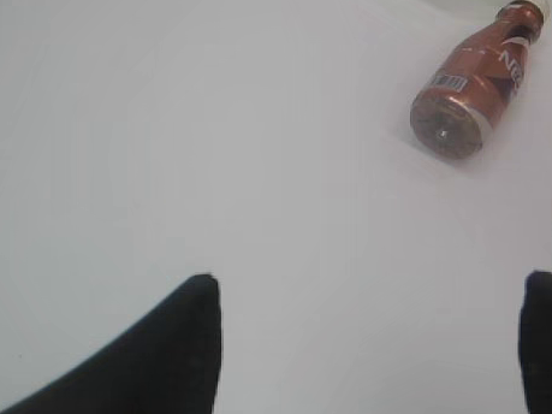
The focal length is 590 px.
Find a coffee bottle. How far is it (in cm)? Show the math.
Pixel: (479, 89)
Endpoints: (451, 53), (512, 97)
Size in the image = sqrt((512 - 451)^2 + (97 - 53)^2) = 75 px
True size: about 5.3 cm
Distance from the camera = focal length * true size / size in the image = 590 * 5.3 / 75 = 41.7 cm
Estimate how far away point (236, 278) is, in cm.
36.3
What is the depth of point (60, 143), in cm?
41.8
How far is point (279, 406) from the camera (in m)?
0.320
